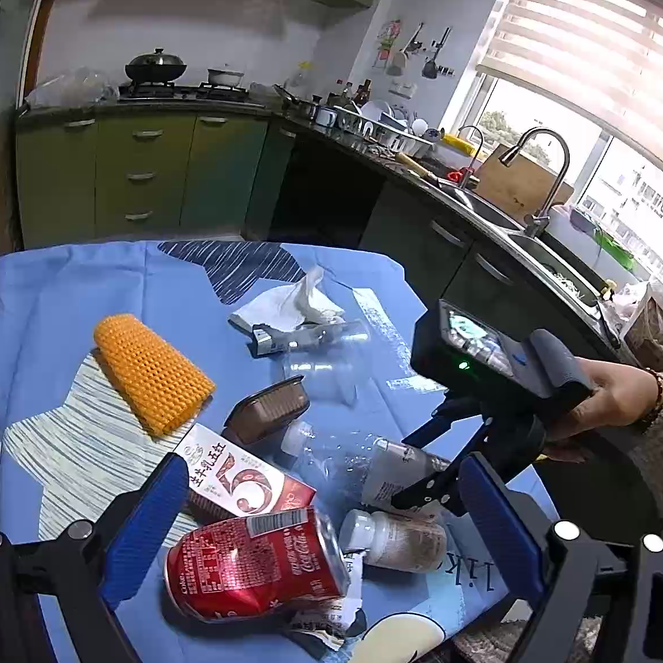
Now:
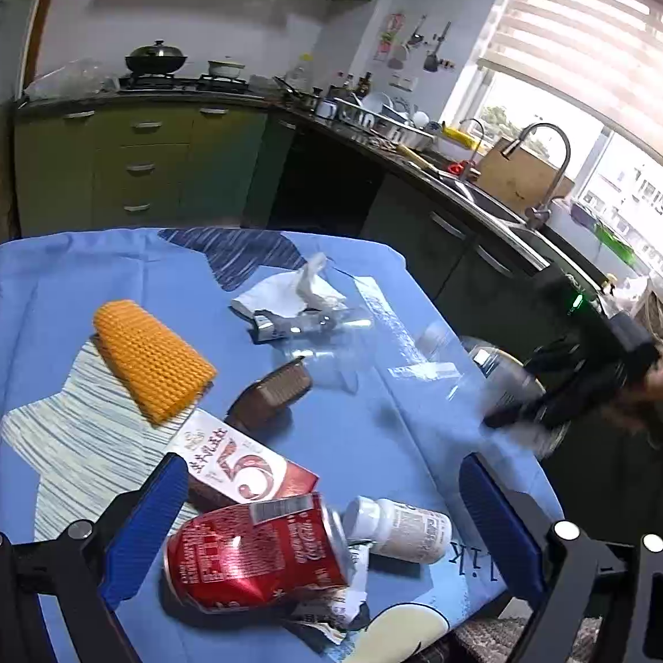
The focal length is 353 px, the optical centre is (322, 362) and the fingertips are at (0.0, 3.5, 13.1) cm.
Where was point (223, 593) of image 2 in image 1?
[222, 603]
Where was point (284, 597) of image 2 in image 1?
[281, 607]
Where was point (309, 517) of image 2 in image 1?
[304, 531]
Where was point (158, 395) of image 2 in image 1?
[158, 410]
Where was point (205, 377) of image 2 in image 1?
[204, 392]
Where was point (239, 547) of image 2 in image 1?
[236, 559]
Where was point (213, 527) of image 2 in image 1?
[212, 539]
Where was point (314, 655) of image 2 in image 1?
[312, 662]
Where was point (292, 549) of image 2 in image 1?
[288, 561]
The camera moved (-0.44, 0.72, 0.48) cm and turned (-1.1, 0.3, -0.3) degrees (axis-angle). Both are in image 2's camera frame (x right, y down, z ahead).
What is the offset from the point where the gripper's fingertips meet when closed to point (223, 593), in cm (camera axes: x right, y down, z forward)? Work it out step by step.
Same point in image 1: (222, 603)
Lens distortion: too large to triangulate
Depth by eye ~ 16.3 cm
Right of the camera ~ -5.6 cm
Down from the camera ~ 13.1 cm
Offset = (right, down, depth) - fingertips = (-5.6, 13.1, 16.3) - (0.0, 3.5, 13.1) = (-5.6, 9.6, 3.2) cm
Between the fingers? no
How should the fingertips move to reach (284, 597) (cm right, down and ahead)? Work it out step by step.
Same point in image 1: (281, 607)
Lens distortion: too large to triangulate
Depth by eye ~ 17.1 cm
Right of the camera ~ -2.2 cm
Down from the camera ~ 13.7 cm
Offset = (right, down, depth) - fingertips = (-2.2, 13.7, 17.1) - (0.0, 3.5, 13.1) = (-2.2, 10.2, 4.0) cm
Between the fingers? no
